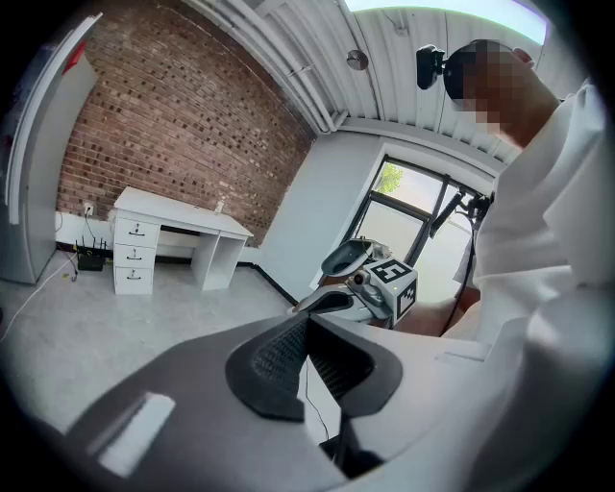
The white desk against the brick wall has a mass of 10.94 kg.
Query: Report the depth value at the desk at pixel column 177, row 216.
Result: 88 cm
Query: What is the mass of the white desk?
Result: The white desk has a mass of 10.94 kg.
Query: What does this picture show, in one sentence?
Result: It shows a wide-angle view past a gripper of a person in white in a room with a desk against a brick wall.
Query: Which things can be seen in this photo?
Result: Gripper, person, desk, brick wall, window, marker cube, cables
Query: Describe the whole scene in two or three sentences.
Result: A fisheye view shows a bright room with a brick wall, a white desk and a tall window. On the right, a person in a white top with a blurred face wears a dark device on the head. A gripper fills the foreground, and another device bearing black-and-white square markers is behind it.
